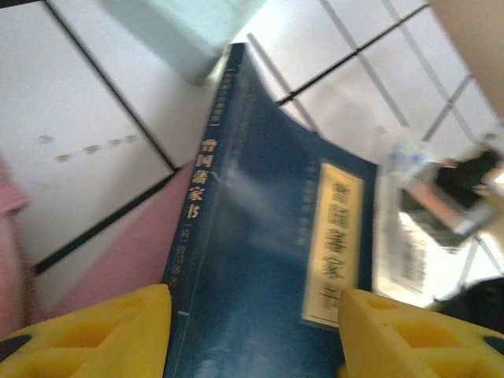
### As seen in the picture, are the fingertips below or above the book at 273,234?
below

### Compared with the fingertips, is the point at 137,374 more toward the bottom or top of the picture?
bottom

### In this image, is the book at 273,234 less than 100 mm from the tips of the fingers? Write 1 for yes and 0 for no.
1

